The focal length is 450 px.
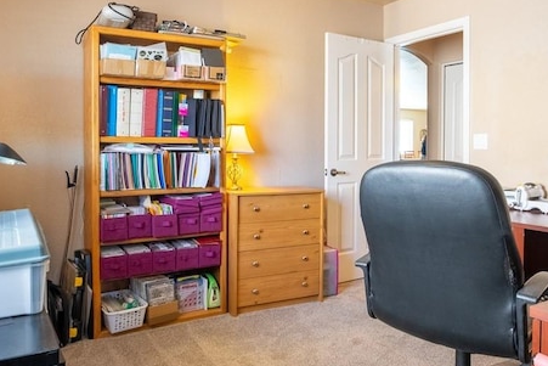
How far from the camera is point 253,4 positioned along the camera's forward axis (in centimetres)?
349

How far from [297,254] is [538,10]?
2359 mm

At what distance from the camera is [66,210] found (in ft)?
9.63

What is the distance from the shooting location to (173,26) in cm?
285

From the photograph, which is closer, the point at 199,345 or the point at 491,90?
the point at 199,345

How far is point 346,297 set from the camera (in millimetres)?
3504

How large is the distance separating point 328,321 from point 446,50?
324 cm

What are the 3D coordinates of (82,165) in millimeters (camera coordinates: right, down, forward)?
(-1279, -116, 2955)

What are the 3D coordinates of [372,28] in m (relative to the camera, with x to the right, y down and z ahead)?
(0.92, -1.44, 4.10)

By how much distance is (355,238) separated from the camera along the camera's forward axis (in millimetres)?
3942

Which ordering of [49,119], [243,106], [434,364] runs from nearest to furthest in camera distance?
[434,364] < [49,119] < [243,106]

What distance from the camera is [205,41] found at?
2969 millimetres

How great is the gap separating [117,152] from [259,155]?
120 centimetres

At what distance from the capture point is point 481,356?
2536mm

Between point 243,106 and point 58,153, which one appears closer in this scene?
point 58,153

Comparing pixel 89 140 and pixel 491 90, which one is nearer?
pixel 89 140

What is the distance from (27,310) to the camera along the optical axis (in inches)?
40.3

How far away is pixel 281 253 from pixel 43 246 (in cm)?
224

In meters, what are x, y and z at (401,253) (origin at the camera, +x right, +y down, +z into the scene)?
(0.44, 0.24, 1.57)

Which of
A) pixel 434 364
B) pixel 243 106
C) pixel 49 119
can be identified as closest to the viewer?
pixel 434 364

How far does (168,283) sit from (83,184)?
87cm

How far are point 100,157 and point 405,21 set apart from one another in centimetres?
287

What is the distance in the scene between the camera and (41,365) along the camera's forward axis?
869 mm
